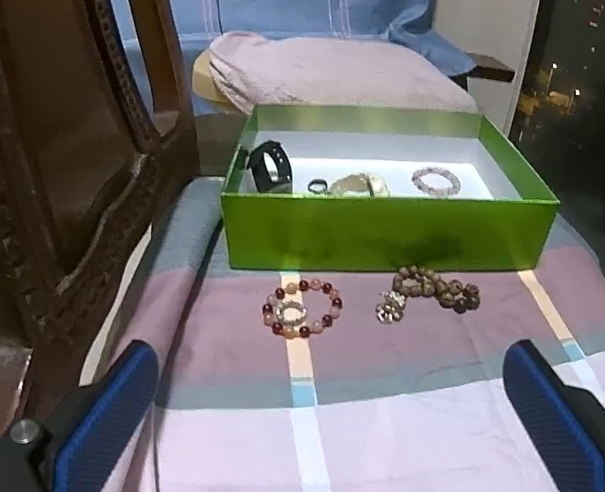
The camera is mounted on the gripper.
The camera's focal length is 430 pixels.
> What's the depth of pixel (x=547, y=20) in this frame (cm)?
100.3 centimeters
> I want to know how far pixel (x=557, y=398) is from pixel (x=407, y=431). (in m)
0.175 meters
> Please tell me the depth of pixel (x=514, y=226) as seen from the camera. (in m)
0.316 meters
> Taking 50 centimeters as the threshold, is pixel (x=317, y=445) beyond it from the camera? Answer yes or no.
No
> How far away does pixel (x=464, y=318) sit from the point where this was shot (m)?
0.307 meters
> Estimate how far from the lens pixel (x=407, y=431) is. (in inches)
9.2 inches
